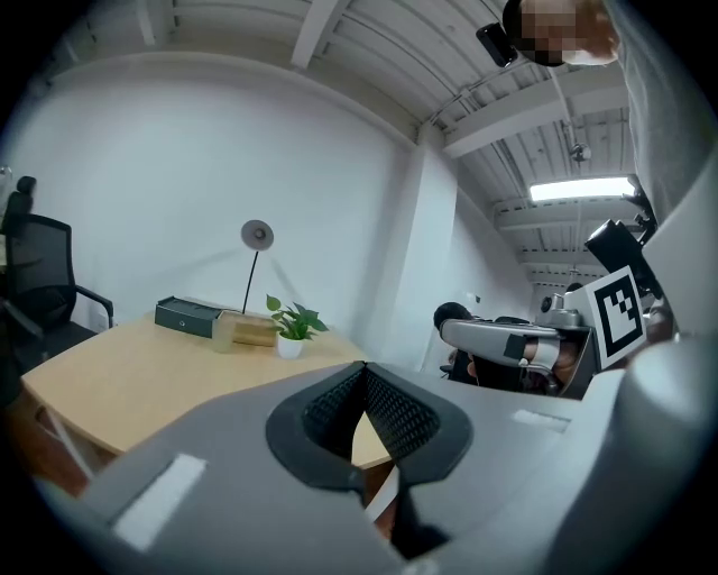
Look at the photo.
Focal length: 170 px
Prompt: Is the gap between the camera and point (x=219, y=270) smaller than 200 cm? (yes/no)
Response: yes

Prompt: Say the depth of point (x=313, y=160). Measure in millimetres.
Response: I'd estimate 1051 mm.

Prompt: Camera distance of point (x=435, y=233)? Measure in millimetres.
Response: 1377 mm, roughly.

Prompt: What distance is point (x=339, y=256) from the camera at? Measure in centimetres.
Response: Its depth is about 121.2 cm.

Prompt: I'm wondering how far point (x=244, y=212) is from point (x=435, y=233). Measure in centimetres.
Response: Looks like 146.0 cm.

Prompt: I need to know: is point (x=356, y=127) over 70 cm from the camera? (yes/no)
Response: yes

